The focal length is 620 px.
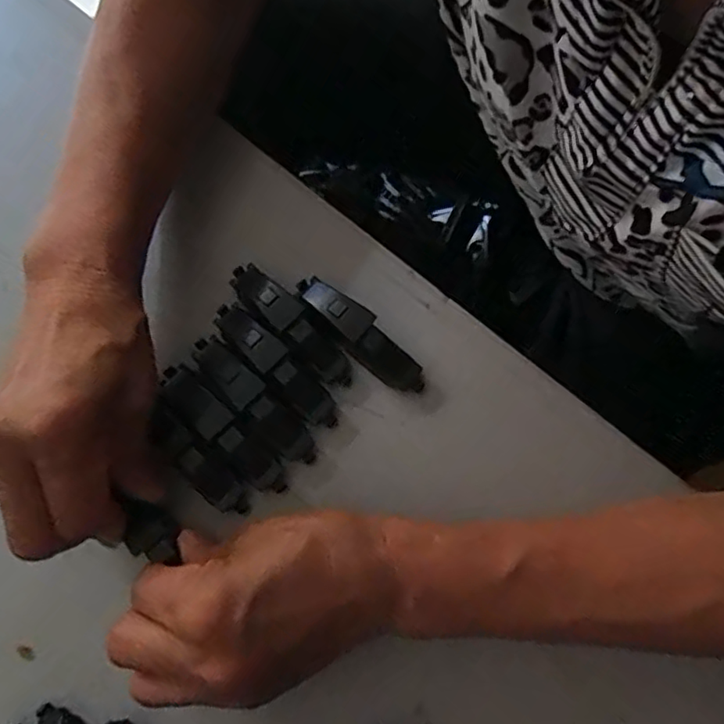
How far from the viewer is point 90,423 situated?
0.798 ft

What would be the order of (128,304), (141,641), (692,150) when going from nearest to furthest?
(692,150) → (141,641) → (128,304)

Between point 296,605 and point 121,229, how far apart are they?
0.588 ft

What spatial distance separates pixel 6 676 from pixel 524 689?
24.2 cm

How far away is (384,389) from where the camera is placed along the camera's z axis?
12.64 inches

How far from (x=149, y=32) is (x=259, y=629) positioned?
0.265 metres

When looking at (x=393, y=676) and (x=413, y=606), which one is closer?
(x=413, y=606)

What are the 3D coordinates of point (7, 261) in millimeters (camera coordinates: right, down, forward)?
(-198, -56, 352)

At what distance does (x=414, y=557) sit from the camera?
0.824 feet

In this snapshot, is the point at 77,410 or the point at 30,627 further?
the point at 30,627

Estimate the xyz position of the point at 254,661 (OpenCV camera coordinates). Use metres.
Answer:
(-0.039, 0.109, 0.225)

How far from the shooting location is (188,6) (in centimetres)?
29.6

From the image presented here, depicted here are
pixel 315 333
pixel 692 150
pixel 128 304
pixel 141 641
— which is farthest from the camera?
pixel 315 333

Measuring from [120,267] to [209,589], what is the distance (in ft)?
0.477

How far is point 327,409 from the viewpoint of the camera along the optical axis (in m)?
0.317

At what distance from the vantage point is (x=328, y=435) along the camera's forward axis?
1.032 feet

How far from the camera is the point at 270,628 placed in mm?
230

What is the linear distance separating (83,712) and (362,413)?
0.187 meters

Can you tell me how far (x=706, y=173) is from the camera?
0.696ft

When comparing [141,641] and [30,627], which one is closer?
[141,641]

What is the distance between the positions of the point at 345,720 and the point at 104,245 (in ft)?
0.792

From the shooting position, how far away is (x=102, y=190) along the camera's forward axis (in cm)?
28.4

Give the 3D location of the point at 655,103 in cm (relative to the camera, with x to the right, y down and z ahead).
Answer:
(10.5, -9.2, 22.1)
